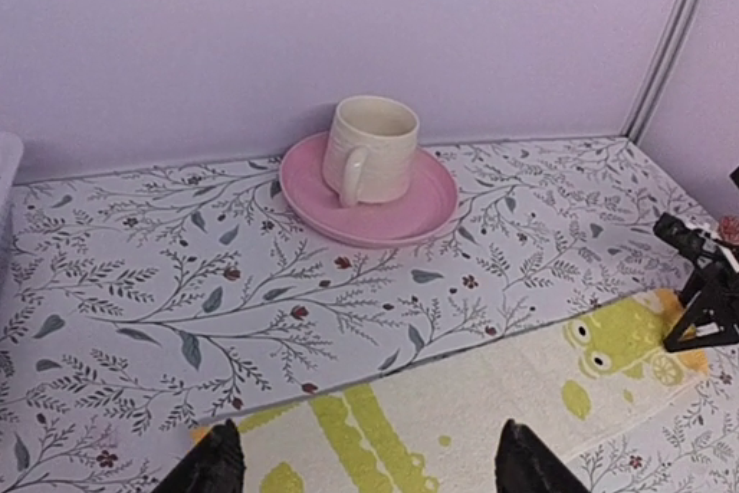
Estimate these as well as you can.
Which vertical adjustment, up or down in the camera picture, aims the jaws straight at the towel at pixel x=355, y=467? down
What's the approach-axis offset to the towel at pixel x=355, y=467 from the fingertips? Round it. about 5 inches
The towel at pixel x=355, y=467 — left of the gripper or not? yes
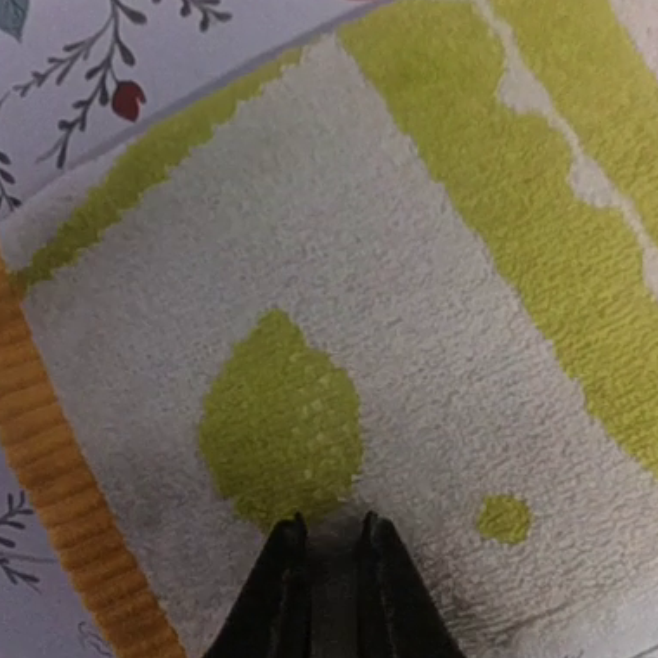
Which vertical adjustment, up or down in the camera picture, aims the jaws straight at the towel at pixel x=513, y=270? up
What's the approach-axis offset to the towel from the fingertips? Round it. about 1 inch
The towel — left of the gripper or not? no
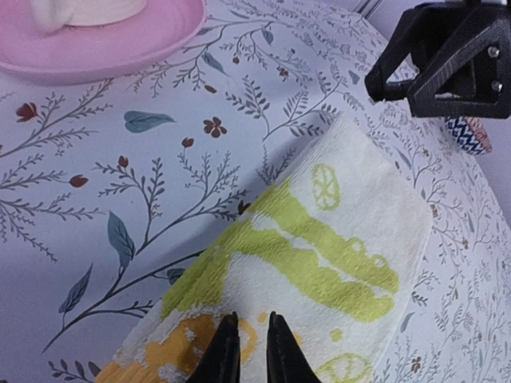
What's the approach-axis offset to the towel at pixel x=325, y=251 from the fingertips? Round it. about 2 inches
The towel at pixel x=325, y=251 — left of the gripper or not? no
